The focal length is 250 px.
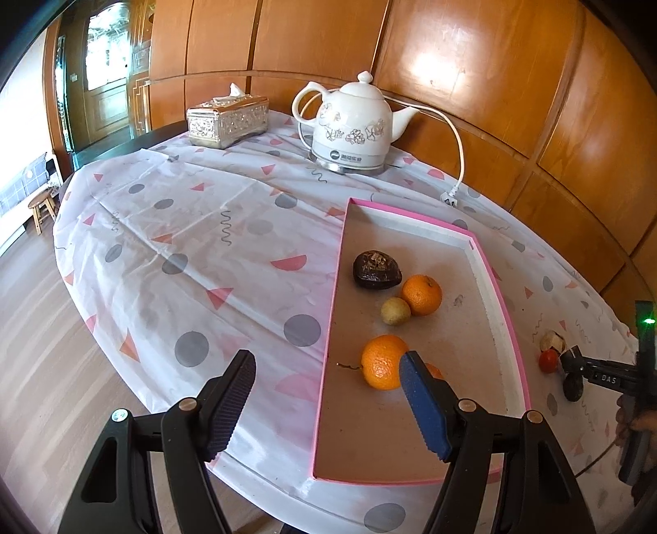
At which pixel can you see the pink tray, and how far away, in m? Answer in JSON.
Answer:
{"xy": [329, 329], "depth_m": 0.176}

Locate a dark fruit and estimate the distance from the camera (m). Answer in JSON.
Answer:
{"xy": [376, 269], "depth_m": 0.231}

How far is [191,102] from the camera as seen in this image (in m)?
0.666

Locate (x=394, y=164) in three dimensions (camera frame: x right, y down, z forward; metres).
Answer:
(0.146, -0.263, 0.486)

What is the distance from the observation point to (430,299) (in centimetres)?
21.1

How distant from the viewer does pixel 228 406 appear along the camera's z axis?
78 mm

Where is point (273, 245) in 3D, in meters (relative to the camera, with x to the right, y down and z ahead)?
(-0.058, -0.045, 0.269)

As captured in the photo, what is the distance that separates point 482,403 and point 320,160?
44.7 cm

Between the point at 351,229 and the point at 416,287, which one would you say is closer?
the point at 416,287

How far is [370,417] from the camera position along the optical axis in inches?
6.48

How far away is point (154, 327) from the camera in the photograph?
0.181 meters

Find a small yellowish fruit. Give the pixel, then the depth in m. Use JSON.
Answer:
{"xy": [395, 310], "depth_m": 0.207}

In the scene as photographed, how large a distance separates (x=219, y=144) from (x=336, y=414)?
52.5cm

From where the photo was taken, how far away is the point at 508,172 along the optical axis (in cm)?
38.6

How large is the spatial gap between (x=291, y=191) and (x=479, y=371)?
328 mm

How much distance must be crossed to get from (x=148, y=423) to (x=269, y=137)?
0.591 m

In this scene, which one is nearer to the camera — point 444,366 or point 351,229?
point 444,366

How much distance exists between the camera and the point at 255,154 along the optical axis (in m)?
0.420

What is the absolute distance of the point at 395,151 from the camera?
18.94 inches

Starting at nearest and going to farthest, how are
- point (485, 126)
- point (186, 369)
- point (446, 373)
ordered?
1. point (186, 369)
2. point (446, 373)
3. point (485, 126)

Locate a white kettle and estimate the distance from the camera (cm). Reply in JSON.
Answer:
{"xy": [353, 127], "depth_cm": 35.8}
